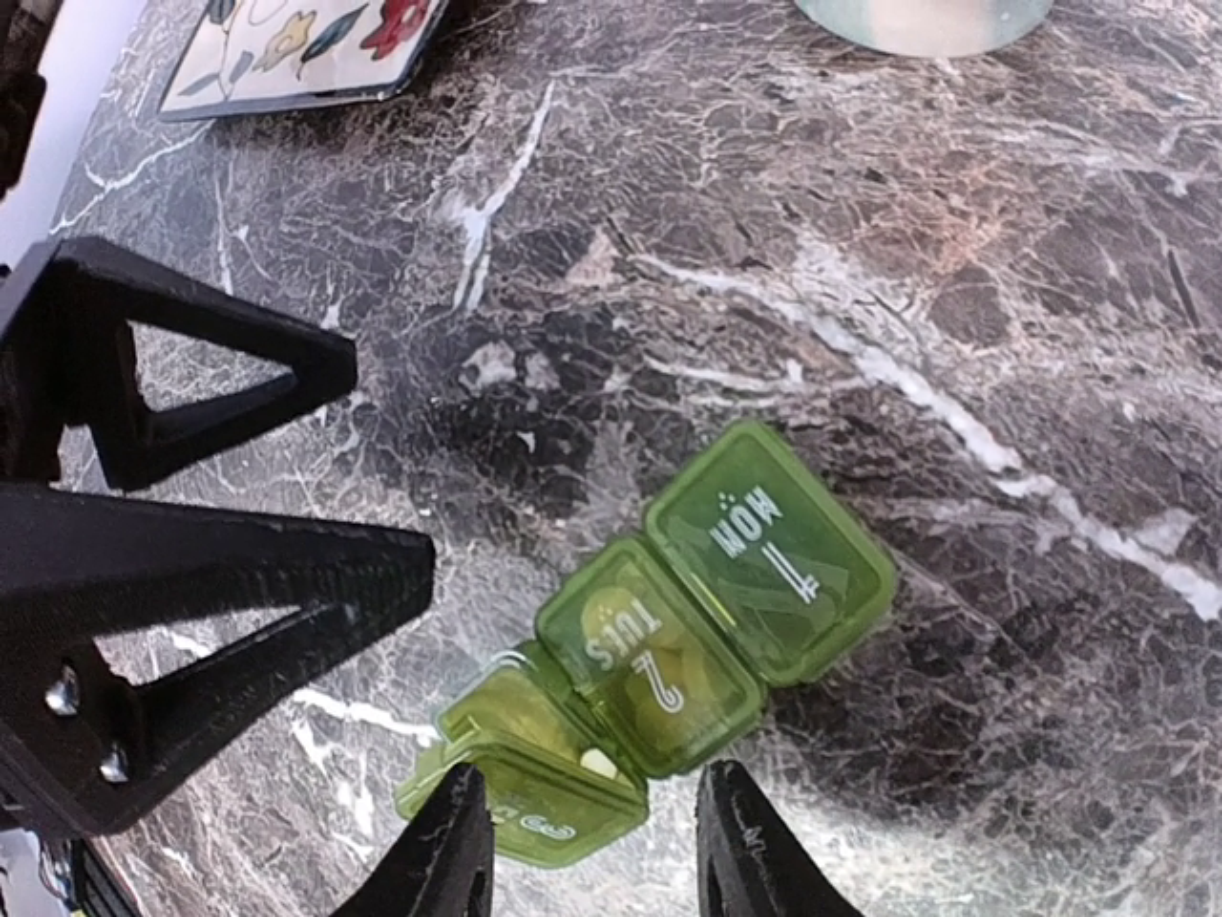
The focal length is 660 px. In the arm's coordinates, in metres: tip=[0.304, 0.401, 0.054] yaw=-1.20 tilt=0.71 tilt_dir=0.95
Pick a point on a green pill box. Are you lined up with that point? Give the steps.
Green pill box: at (783, 568)
Going straight down, the gripper lands at: (615, 777)
Gap right in the picture ≈ 0.026 m
Gap up in the picture ≈ 0.035 m
Picture right, in the arm's axes = (cos(yaw), sin(yaw)) = (cos(-1.20), sin(-1.20)) = (0.362, -0.932)
Picture up, in the arm's axes = (-sin(yaw), cos(yaw)) = (0.932, 0.362)
Move = gap right × picture right + gap up × picture up = 0.026 × (0.362, -0.932) + 0.035 × (0.932, 0.362) = (0.042, -0.012) m
Goal = tip + move = (0.304, 0.401) + (0.042, -0.012) = (0.346, 0.389) m
Length of the move = √(0.042² + (-0.012)²) = 0.044 m
Lined up (within 0.02 m)? 0.044 ≥ 0.02, so no
